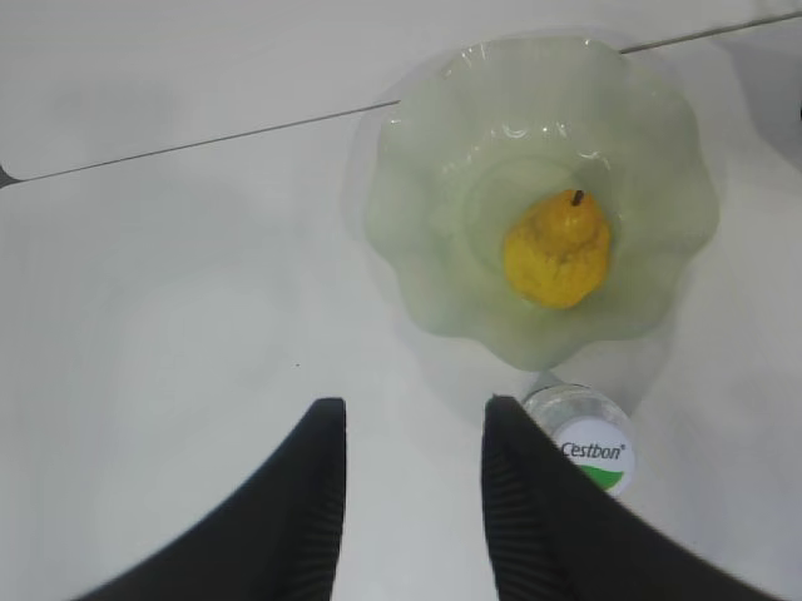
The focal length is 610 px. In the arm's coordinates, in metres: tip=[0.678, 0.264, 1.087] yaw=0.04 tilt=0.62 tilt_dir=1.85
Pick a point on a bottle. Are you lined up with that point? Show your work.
Bottle: pixel (585, 425)
Where the gripper would land if lowered straight down: (478, 430)
Gap right in the image ≈ 0.048 m
Gap up in the image ≈ 0.004 m
Image right, in the arm's axes = (cos(yaw), sin(yaw)) = (cos(0.04), sin(0.04)) = (0.999, 0.040)
Image up, in the arm's axes = (-sin(yaw), cos(yaw)) = (-0.040, 0.999)
Move = gap right × image right + gap up × image up = 0.048 × (0.999, 0.040) + 0.004 × (-0.040, 0.999) = (0.048, 0.006) m
Goal = tip + move = (0.678, 0.264) + (0.048, 0.006) = (0.726, 0.270) m
Distance to move = √(0.048² + 0.006²) = 0.048 m
Lined up (within 0.02 m)? 0.048 ≥ 0.02, so no
